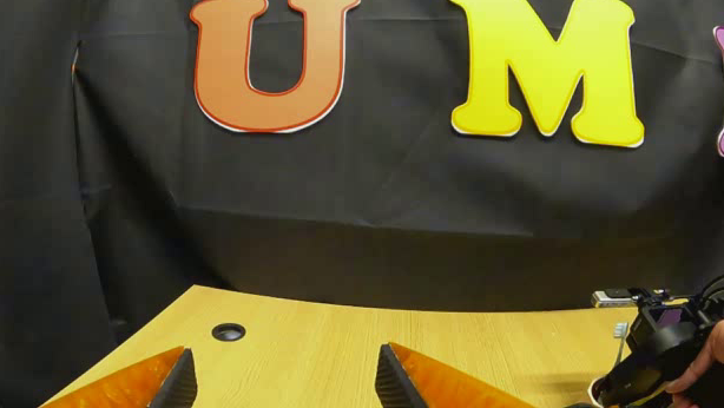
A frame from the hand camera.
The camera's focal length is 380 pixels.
Please report the distance between the lens and the point at 429,228. Report lengths in inches. Answer: 22.7 inches.
Please compute the straight-line distance between the point at 429,228 and the point at 10,219. Report lengths in inches. Answer: 27.3 inches.
From where this photo was taken, how far away is the point at 188,76 (inches)? Answer: 22.4 inches.
Estimate the camera's range to the point at 126,300. Report lengths in inches. Answer: 25.3 inches.
How far away from the viewer does the point at 184,66 sit (inches)? Answer: 22.3 inches.
